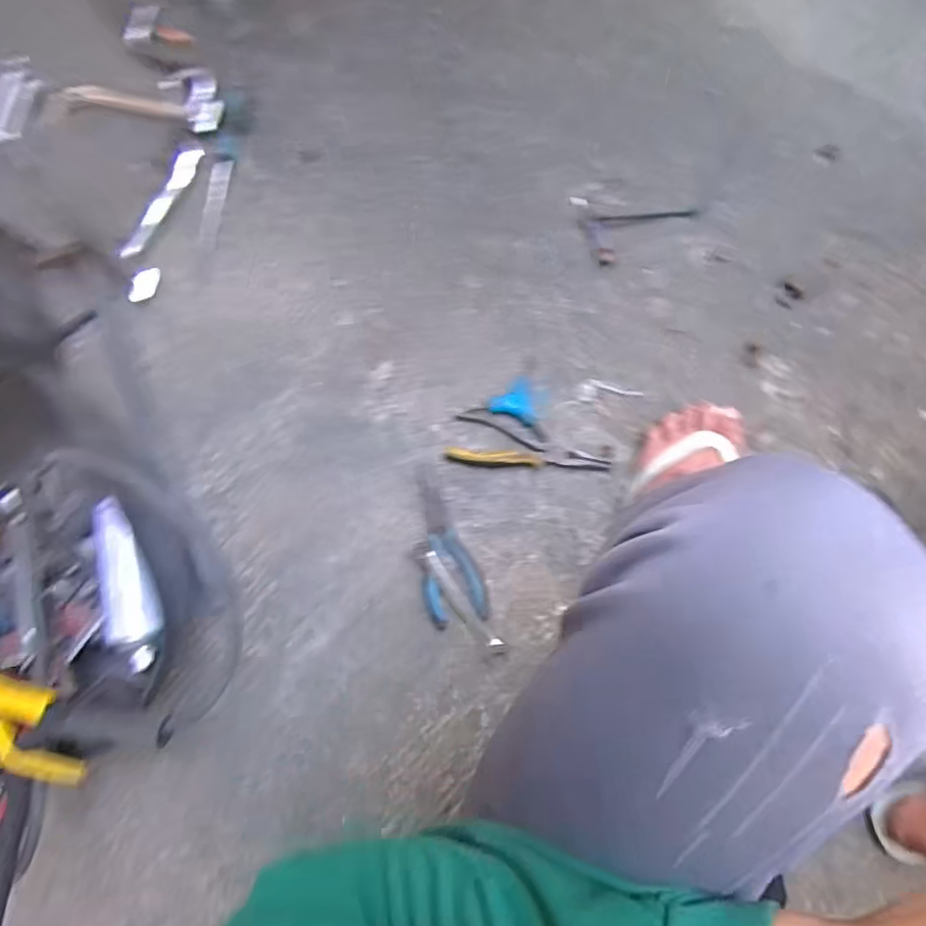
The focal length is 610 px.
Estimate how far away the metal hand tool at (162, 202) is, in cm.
76.3
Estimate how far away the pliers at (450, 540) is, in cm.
73.3
